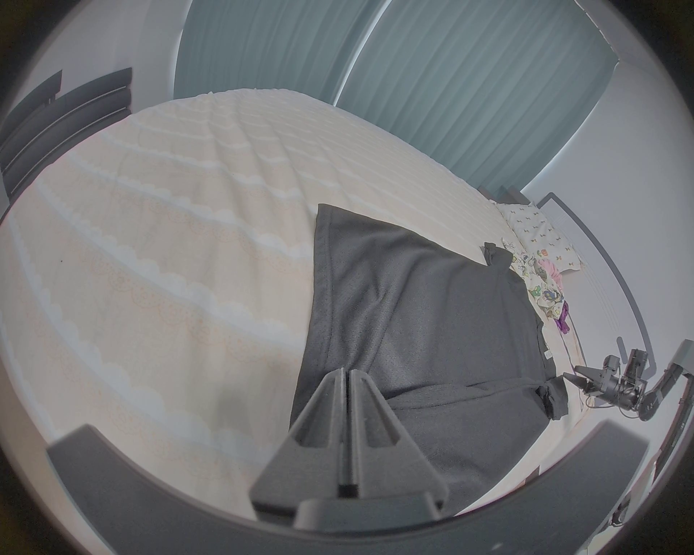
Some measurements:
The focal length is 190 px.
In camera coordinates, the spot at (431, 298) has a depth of 204 mm.
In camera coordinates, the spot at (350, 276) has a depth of 165 mm.
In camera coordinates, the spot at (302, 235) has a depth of 184 mm.
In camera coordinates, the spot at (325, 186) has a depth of 257 mm.
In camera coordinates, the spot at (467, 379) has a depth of 162 mm.
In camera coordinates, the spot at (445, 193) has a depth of 575 mm.
